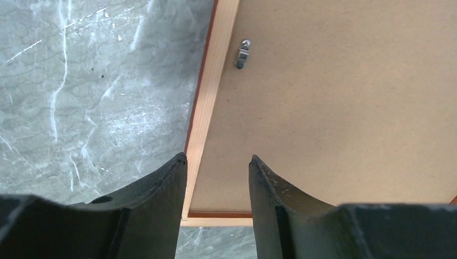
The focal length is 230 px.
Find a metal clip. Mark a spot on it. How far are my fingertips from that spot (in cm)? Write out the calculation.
Where the fingertips would meet: at (218, 158), depth ≈ 14.9 cm
Metal clip: at (243, 53), depth ≈ 17.9 cm
Forward = object depth - fingertip depth = 17.9 - 14.9 = 3.0 cm
Right of the fingertips ≈ 1.8 cm
Down from the fingertips ≈ -7.7 cm
Total distance = √(forward² + right² + down²) = √(3.0² + 1.8² + (-7.7)²) = 8.5 cm
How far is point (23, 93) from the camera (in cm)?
17.1
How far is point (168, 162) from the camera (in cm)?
12.4
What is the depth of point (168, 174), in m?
0.104
